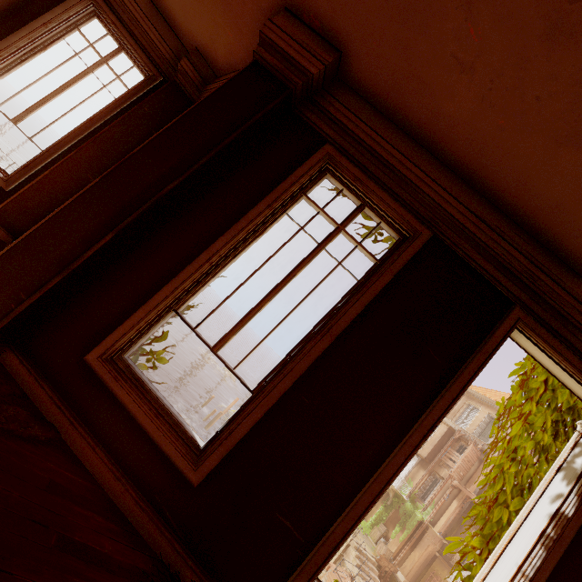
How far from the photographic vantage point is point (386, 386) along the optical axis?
2.37 m

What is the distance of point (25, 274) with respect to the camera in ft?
7.32

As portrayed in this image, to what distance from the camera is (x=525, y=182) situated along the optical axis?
228 centimetres

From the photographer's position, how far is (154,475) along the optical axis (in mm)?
2176

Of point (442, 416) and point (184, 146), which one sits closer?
point (442, 416)

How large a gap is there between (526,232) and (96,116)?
569cm

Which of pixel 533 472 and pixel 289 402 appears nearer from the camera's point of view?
pixel 289 402

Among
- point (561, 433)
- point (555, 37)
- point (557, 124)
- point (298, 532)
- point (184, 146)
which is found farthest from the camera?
point (561, 433)

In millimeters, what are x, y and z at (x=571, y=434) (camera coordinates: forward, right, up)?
(3305, 3186, -1627)

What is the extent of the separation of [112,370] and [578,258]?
12.7 ft

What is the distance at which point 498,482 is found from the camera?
298 cm

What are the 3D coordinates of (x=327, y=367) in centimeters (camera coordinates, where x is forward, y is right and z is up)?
(238, 30, -63)

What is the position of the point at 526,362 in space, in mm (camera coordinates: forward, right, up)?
(3377, 2738, -828)

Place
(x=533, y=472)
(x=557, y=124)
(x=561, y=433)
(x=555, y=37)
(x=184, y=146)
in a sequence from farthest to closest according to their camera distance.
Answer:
(x=561, y=433) → (x=533, y=472) → (x=184, y=146) → (x=557, y=124) → (x=555, y=37)

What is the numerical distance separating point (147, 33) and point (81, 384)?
5078 millimetres

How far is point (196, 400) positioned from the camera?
44.9 metres

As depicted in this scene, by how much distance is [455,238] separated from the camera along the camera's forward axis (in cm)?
262

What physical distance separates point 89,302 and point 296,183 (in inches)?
80.9

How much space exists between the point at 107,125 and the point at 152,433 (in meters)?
4.61

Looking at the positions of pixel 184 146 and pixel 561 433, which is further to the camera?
pixel 561 433

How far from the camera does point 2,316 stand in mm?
2158

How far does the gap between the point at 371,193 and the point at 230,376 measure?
76639mm

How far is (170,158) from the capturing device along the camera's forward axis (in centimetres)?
248
